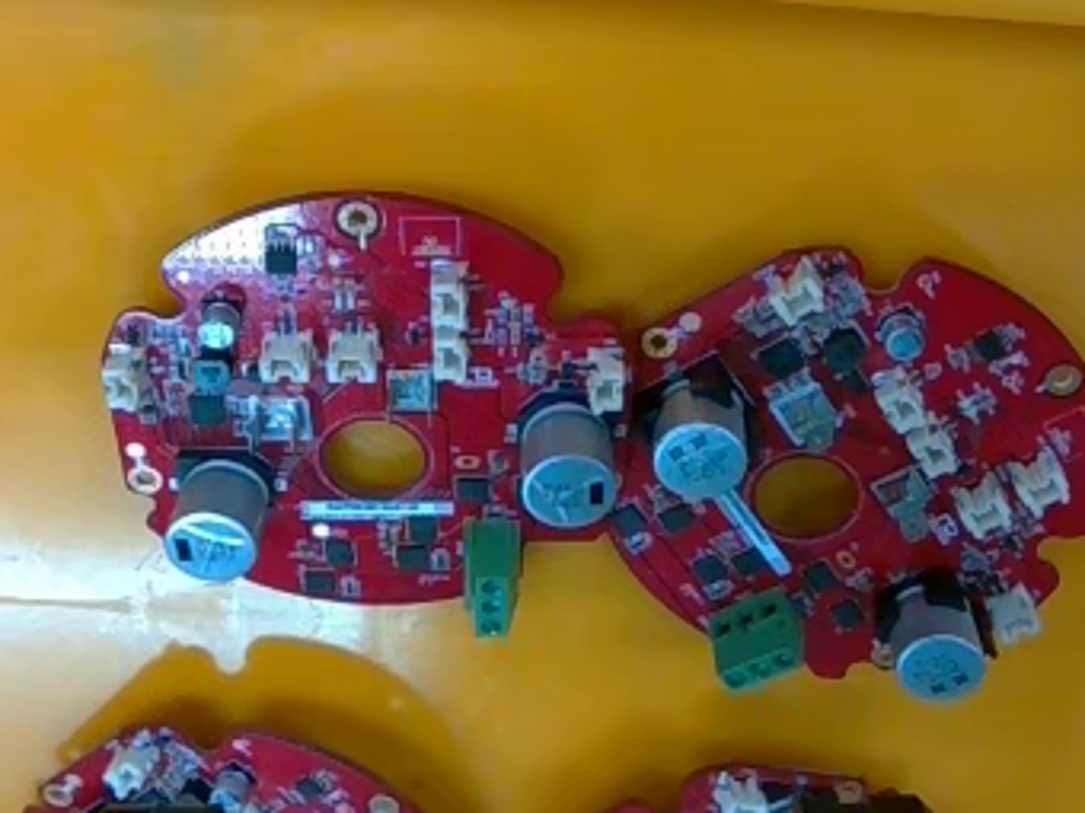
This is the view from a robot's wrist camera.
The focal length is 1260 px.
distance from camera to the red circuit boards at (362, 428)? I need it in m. 0.226m
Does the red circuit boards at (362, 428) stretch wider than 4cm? yes
